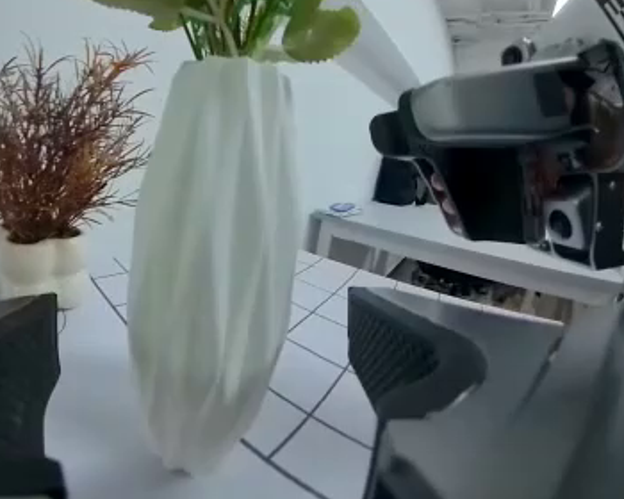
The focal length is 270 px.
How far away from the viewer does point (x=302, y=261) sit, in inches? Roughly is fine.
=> around 20 in
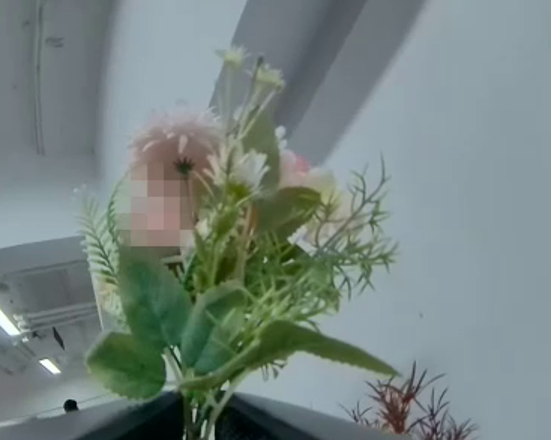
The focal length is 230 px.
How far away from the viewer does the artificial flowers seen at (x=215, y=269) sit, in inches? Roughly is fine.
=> around 4 in
